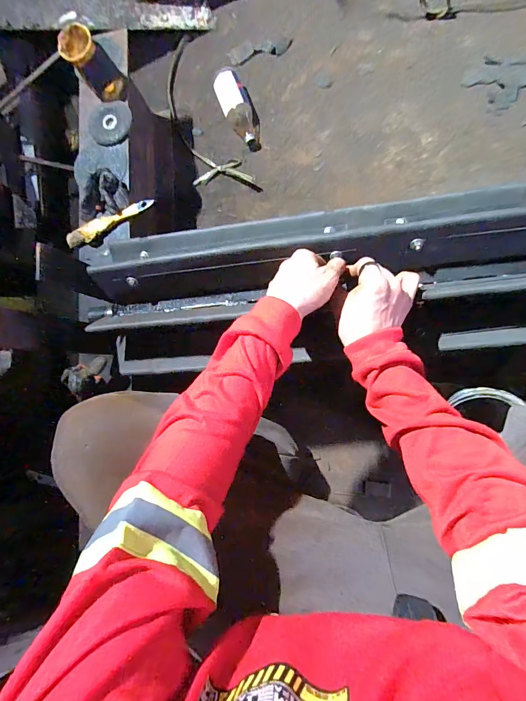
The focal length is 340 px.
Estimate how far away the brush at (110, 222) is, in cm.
59.3
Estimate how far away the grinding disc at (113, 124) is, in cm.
61.8
